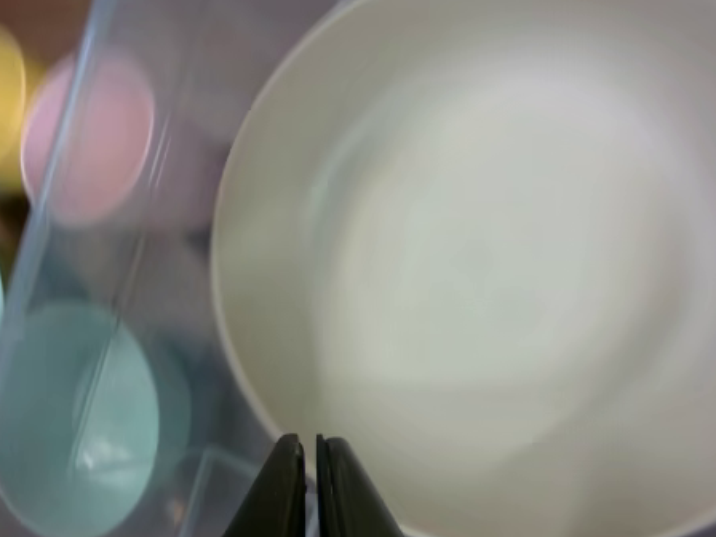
Along the viewing axis, the surface at 48,103 lies beyond the surface at 459,317 by 3.6 centimetres.
Along the viewing axis, the surface at 187,325 lies beyond the surface at 606,341 by 9.9 centimetres.
Along the viewing axis, the surface at 10,253 lies beyond the surface at 462,350 by 10.9 centimetres.
The depth of the surface at 181,37 is 30.9 centimetres.
The estimated distance from the surface at 462,350 to the surface at 48,103 is 21.7 centimetres.
